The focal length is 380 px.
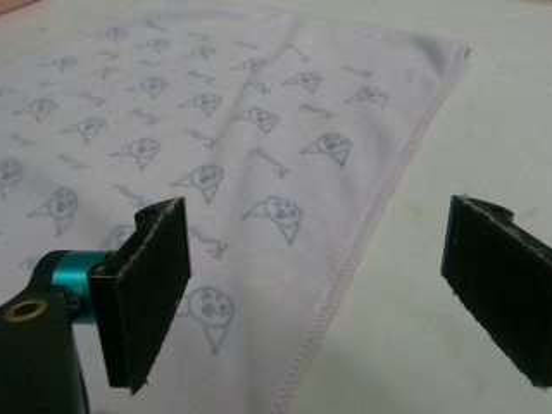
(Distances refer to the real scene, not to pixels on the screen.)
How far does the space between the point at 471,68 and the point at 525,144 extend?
9.2cm

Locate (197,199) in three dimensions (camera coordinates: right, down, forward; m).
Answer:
(-0.042, -0.004, 0.200)

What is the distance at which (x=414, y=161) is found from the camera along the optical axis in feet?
0.692

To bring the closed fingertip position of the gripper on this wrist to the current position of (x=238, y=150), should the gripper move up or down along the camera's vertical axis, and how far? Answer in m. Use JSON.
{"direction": "up", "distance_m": 0.042}

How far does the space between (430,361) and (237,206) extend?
0.112 meters

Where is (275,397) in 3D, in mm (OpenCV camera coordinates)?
(0, 67, 131)

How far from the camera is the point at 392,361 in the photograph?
13.7 centimetres

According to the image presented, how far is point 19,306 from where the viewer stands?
6.6 cm

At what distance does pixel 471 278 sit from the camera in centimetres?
9.0

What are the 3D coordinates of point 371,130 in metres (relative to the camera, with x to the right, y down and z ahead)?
(0.059, -0.048, 0.232)

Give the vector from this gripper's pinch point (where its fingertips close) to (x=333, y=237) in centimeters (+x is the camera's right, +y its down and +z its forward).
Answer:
(1.8, 0.6, 6.5)

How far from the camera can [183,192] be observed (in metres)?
0.204

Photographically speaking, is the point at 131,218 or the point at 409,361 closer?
the point at 409,361

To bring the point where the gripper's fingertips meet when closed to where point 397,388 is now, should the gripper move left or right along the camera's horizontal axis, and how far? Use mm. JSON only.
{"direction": "right", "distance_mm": 34}

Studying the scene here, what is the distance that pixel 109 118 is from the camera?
0.855ft

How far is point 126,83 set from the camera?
293 millimetres

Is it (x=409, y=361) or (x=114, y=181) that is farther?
(x=114, y=181)

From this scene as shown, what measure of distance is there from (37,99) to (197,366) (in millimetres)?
258

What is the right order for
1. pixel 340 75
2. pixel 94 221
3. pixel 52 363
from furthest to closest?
1. pixel 340 75
2. pixel 94 221
3. pixel 52 363

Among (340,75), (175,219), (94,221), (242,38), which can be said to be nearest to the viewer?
(175,219)

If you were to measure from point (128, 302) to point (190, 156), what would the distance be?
0.164m

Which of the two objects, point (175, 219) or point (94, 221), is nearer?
point (175, 219)

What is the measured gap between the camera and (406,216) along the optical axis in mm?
184

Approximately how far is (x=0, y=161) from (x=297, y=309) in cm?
21.2

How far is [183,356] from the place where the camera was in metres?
0.143

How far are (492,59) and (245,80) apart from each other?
0.622 feet

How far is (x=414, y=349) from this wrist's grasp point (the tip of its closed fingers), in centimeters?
6.8
